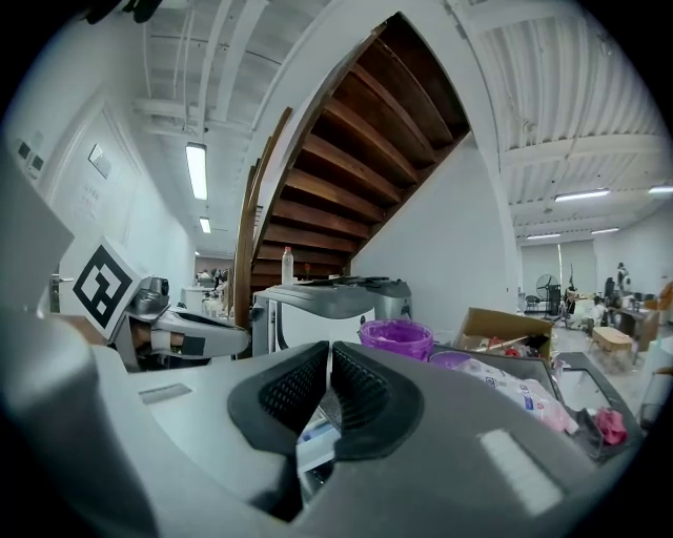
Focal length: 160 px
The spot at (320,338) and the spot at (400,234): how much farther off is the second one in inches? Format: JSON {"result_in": 38.5}
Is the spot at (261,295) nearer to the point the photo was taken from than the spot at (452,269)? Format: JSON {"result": true}
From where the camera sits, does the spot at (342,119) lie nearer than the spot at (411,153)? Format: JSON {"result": true}
